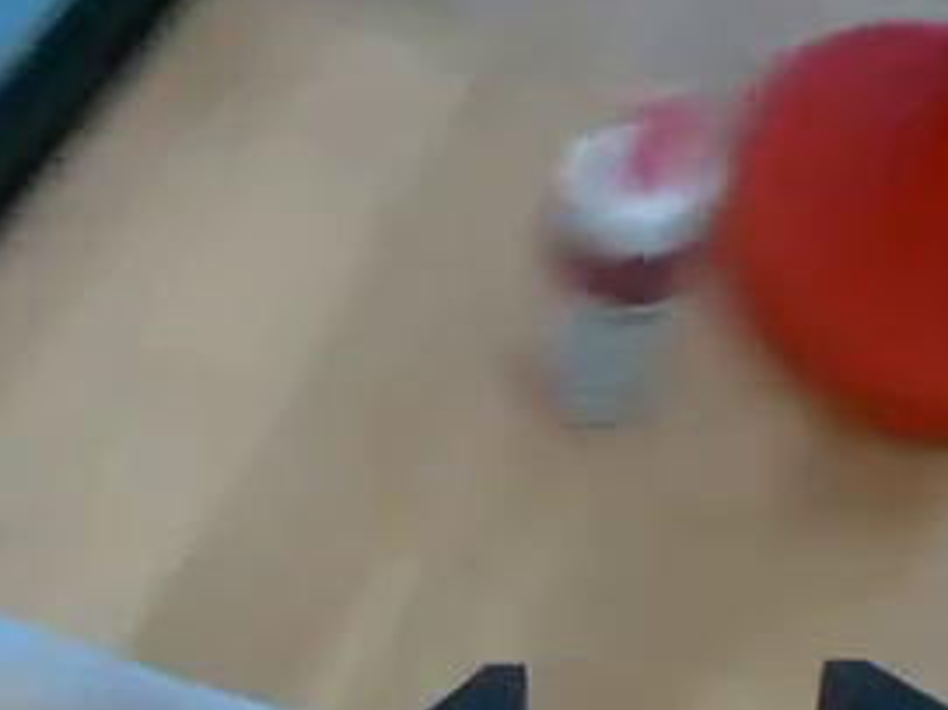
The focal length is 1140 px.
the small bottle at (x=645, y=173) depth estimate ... 25.1 centimetres
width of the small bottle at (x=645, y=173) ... 3.3 centimetres
